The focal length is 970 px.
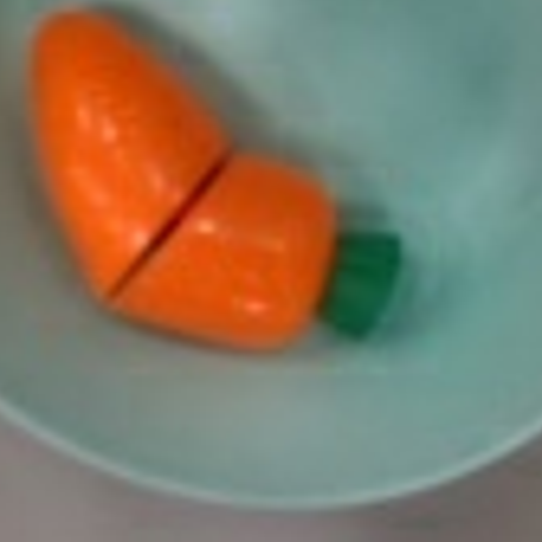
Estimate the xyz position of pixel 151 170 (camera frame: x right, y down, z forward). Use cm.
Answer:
(-2.1, -1.8, 17.4)

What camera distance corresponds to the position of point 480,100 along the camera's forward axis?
178 millimetres

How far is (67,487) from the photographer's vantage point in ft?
0.791

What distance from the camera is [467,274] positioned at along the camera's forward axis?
18.5 centimetres

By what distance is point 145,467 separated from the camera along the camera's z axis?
16.7 centimetres

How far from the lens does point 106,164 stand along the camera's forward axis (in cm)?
17.5

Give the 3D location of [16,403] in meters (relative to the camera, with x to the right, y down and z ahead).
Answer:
(-0.042, 0.022, 0.165)

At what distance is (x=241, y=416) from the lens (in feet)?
0.589

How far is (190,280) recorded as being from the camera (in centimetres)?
17.7

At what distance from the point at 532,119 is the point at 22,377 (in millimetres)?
100

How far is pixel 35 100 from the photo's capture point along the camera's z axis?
180mm

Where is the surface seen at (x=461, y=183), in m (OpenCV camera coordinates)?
(0.036, -0.017, 0.184)

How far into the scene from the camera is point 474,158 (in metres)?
0.182

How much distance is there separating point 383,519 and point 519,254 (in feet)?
0.241

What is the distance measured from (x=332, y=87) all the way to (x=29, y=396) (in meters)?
0.078

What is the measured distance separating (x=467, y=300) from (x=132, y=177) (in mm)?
66

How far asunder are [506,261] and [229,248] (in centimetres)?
5.2
